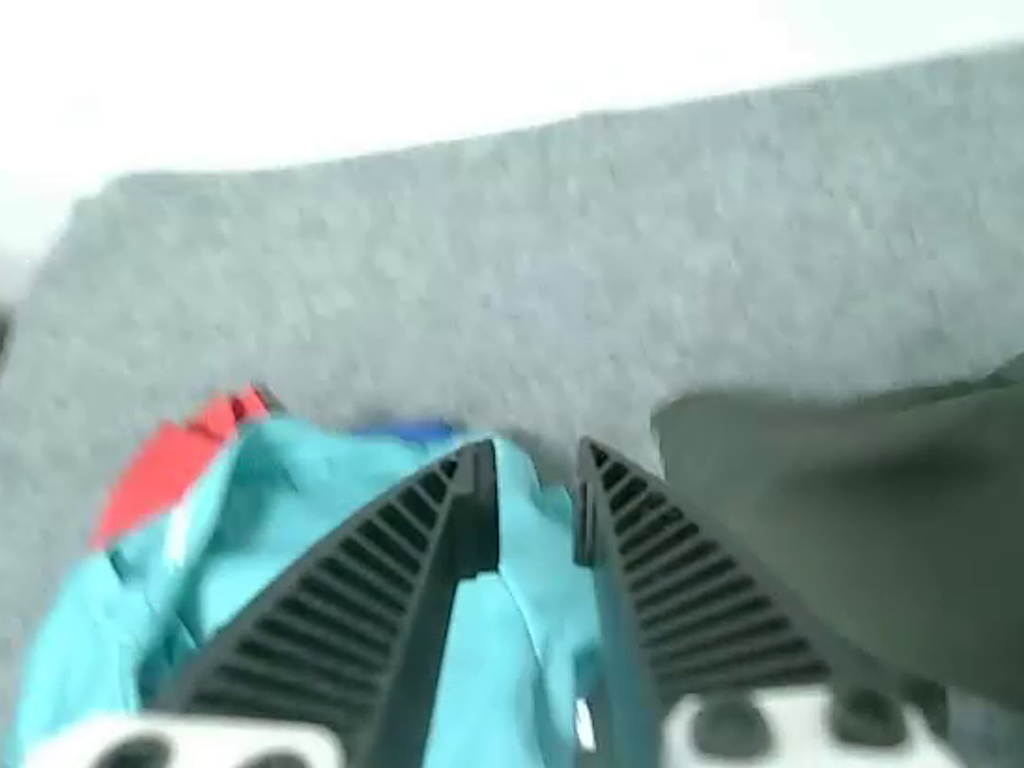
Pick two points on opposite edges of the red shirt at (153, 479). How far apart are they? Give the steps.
Physical span ≈ 11.6 cm
Opposite edges: (88, 543), (248, 387)
Apparent span = √((248 - 88)² + (543 - 387)²) = 223 px
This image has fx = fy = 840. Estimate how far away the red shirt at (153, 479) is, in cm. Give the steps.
Distance from the camera = focal length · physical span / apparent span = 840 · 11.6 / 223 = 43.7 cm
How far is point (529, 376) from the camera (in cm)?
43.3
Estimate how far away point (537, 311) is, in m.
0.452
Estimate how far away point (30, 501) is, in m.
0.478
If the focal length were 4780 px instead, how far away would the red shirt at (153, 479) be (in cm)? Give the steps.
Distance from the camera = focal length · physical span / apparent span = 4780 · 11.6 / 223 = 248.6 cm
